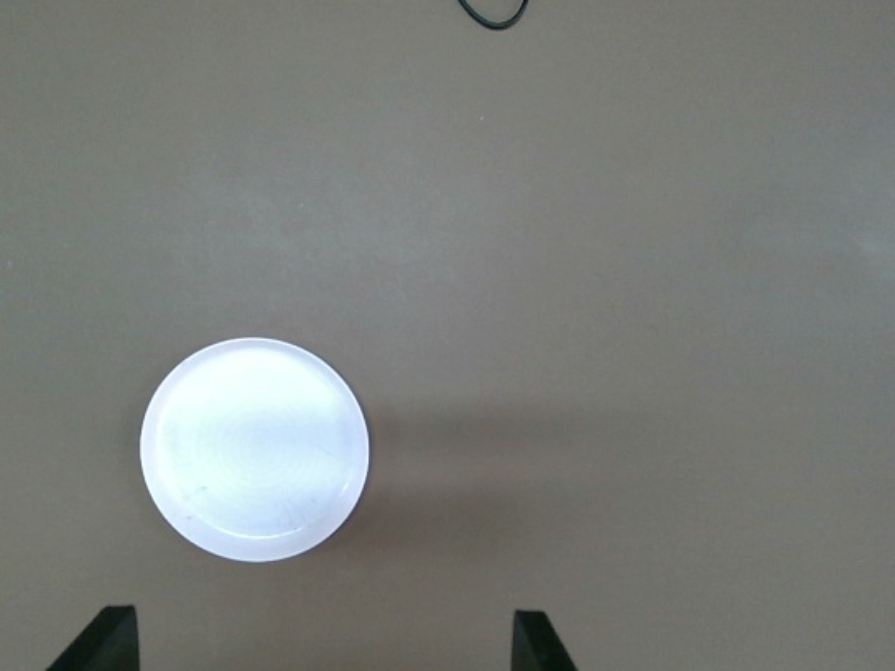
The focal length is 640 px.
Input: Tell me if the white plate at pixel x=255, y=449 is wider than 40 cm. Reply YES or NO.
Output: NO
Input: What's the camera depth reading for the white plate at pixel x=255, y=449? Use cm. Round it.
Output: 53 cm
